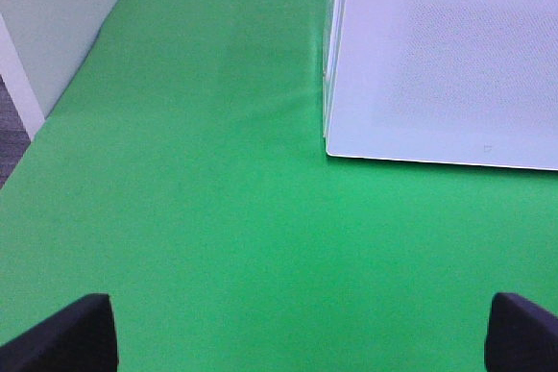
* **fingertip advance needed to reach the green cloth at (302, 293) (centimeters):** 24.3
